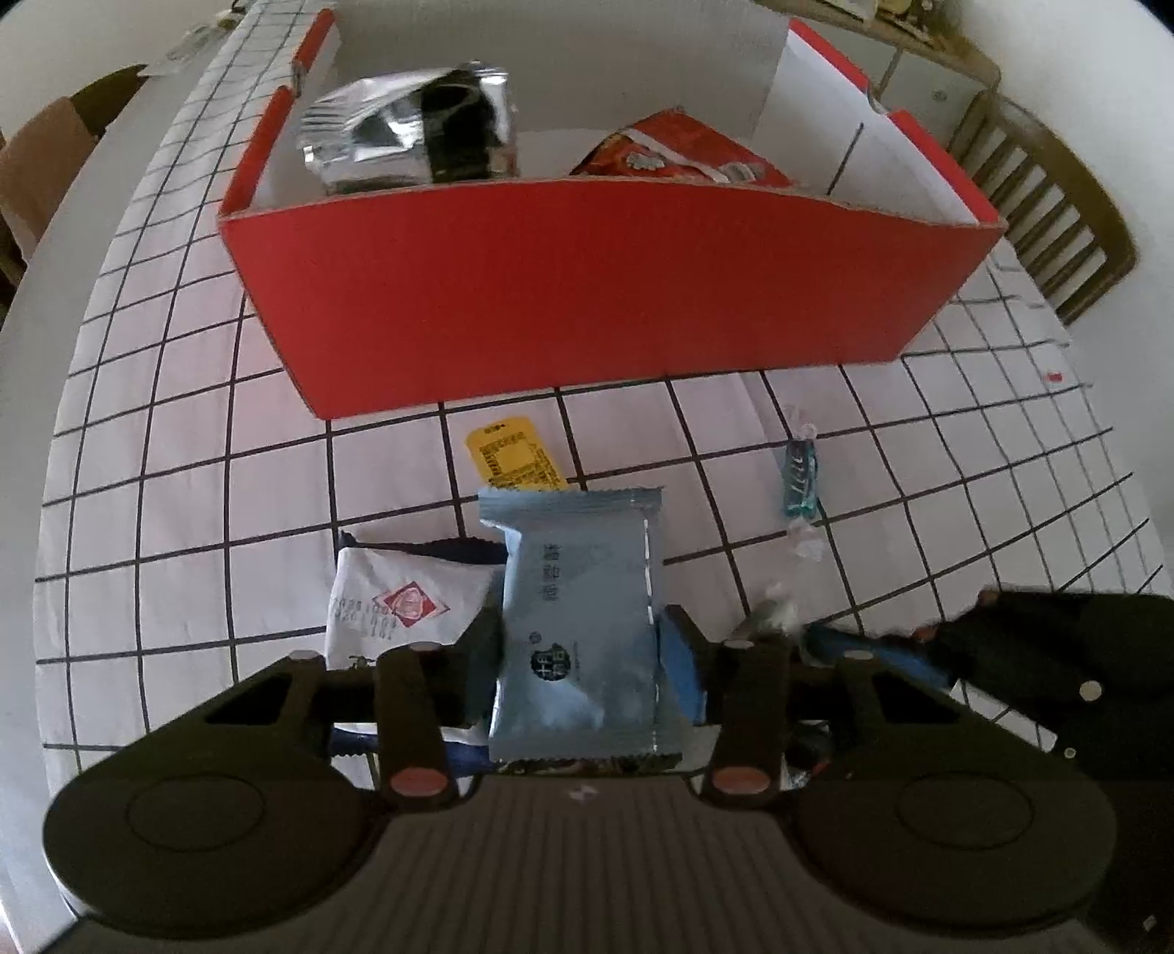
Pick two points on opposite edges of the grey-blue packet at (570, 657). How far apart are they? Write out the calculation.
Real span ≈ 7.6 cm
Edge pixels: (570, 491), (570, 757)
Apparent span = 757 − 491 = 266 px
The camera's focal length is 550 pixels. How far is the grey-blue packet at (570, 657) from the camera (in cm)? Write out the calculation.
Distance = focal length × real span ÷ apparent span = 550 × 7.6 ÷ 266 = 15.7 cm
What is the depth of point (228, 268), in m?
0.231
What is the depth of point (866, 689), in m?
0.074
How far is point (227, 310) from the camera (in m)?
0.220
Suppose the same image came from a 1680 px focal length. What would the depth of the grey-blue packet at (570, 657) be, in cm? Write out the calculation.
Distance = focal length × real span ÷ apparent span = 1680 × 7.6 ÷ 266 = 48.0 cm
